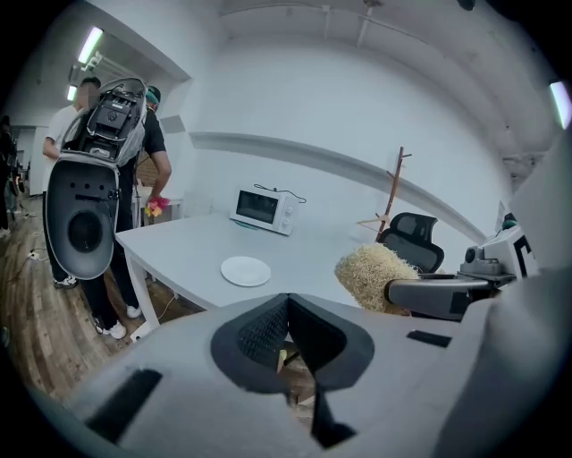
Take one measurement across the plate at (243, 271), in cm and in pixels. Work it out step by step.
Physical size ~ 14.3 cm
Edges: (222, 271), (270, 271)
Size in the image = 270 - 222 = 48 px
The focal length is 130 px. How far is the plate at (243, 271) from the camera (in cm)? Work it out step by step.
Distance = focal length * physical size / size in the image = 130 * 14.3 / 48 = 38.7 cm
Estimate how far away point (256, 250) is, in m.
0.56
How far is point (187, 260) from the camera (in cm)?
34.8
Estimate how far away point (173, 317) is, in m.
0.72
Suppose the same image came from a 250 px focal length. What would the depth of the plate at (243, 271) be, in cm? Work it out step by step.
Distance = focal length * physical size / size in the image = 250 * 14.3 / 48 = 74.5 cm
